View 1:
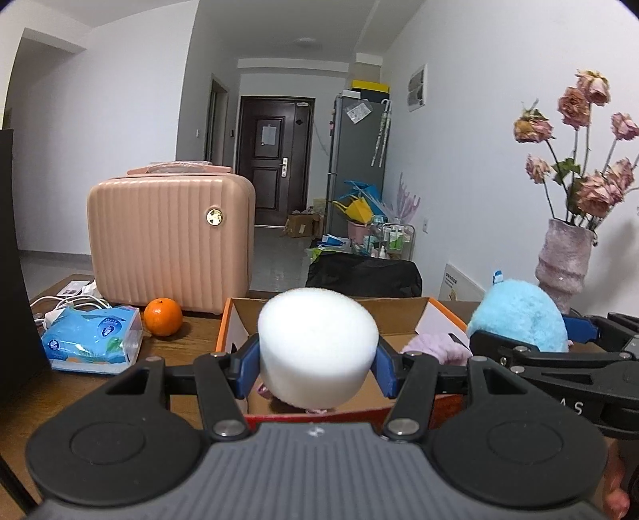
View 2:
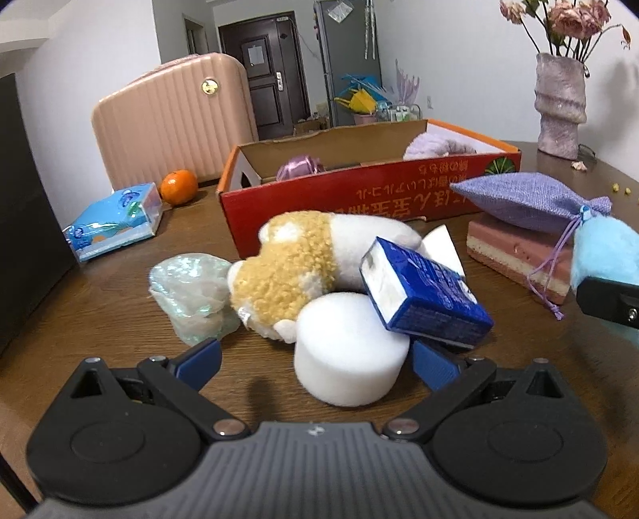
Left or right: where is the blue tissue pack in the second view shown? right
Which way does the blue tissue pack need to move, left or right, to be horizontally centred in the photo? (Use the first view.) right
